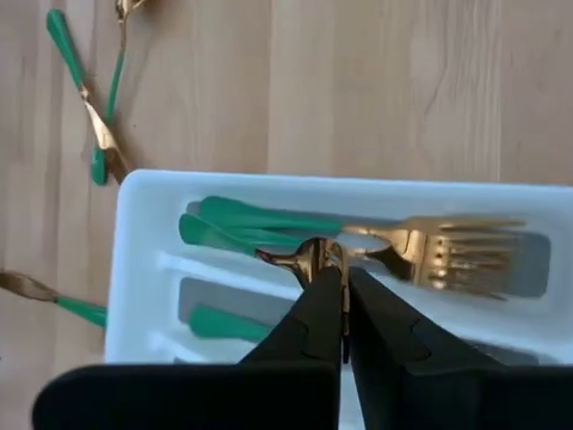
is the spot at pixel (178,300) nearer to camera compared to the spot at pixel (264,198)
Answer:
No.
So how far away from us is the spot at pixel (518,233) in this picture, in centimetres? No need to be exact. Don't use digits.
Answer:
Eighteen centimetres.
Order the spot at pixel (510,264) and the spot at pixel (256,67) by distance to the camera: which is closest?
Answer:
The spot at pixel (510,264).
